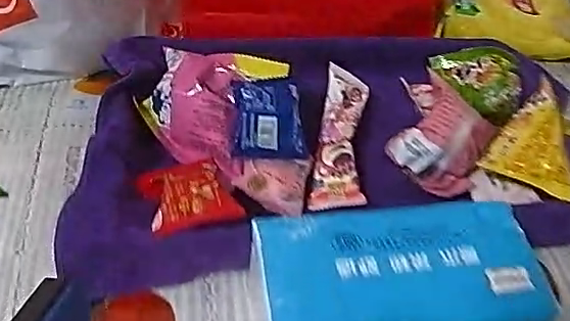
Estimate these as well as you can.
> Reading the image from its right edge, does the blue tissue pack @ <371, 292> come later than the blue packet @ <263, 107>?
no
> Tap the blue packet @ <263, 107> on its side farthest from the blue tissue pack @ <371, 292>. Does it scoot left or right as the camera sees it?
right
> Suppose the image is a map with north at the bottom. Is the blue tissue pack @ <371, 292> north of the blue packet @ <263, 107>?
yes
> If someone claimed the blue tissue pack @ <371, 292> is larger than the blue packet @ <263, 107>, would they be in error?
no
> Of two statements, 'the purple cloth @ <109, 246> is left of the centre' and 'the purple cloth @ <109, 246> is right of the centre', which is true, the second or the first?
the first
